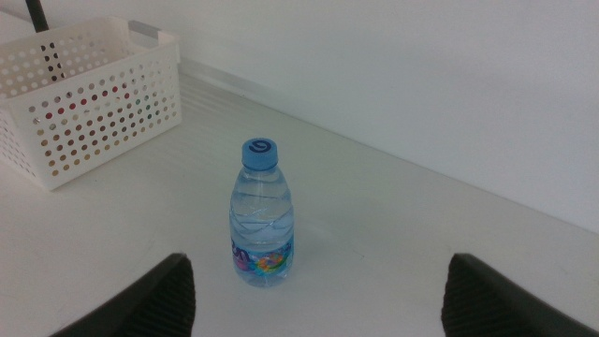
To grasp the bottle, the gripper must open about 60 millimeters.
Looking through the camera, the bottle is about 385 millimeters away.
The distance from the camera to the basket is 550 millimeters.
